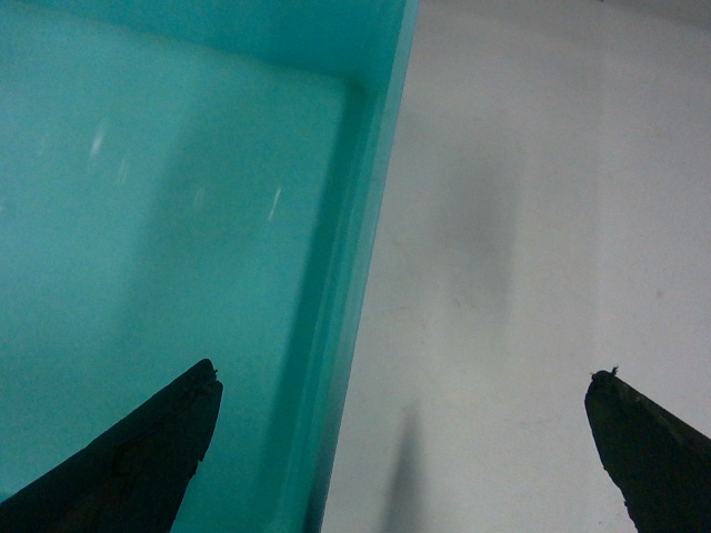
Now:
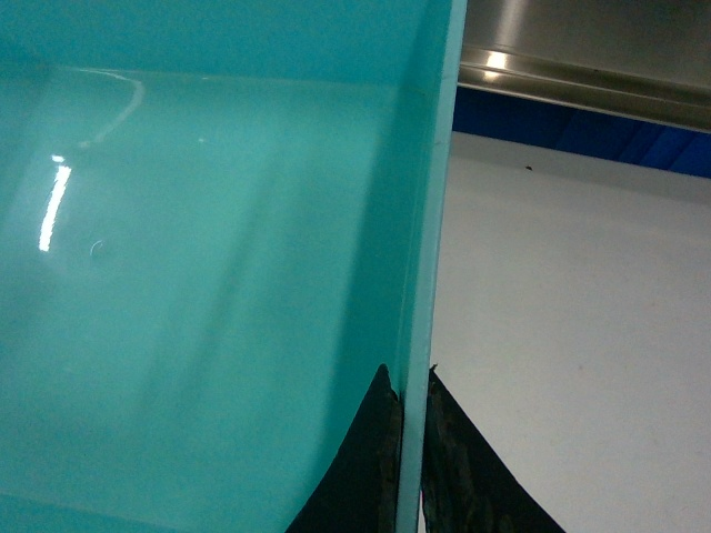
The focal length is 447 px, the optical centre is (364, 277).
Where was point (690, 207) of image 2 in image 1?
out of view
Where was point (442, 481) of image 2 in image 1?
on the gripper
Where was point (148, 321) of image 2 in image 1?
out of view
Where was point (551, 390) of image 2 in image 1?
[602, 309]
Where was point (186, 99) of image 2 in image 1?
out of view
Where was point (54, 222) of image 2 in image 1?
out of view
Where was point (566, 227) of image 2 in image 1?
[626, 78]
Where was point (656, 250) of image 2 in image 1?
out of view
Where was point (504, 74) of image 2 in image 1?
out of view
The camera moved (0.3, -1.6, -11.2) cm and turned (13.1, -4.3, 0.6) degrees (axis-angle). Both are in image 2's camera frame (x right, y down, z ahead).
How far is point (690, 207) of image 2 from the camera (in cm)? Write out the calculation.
Match in image 1: out of view, so can't triangulate
Estimated depth ≈ 40.8 cm
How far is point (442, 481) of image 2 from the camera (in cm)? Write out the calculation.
Match in image 1: it moves with the camera, so can't triangulate
Estimated depth ≈ 7.2 cm
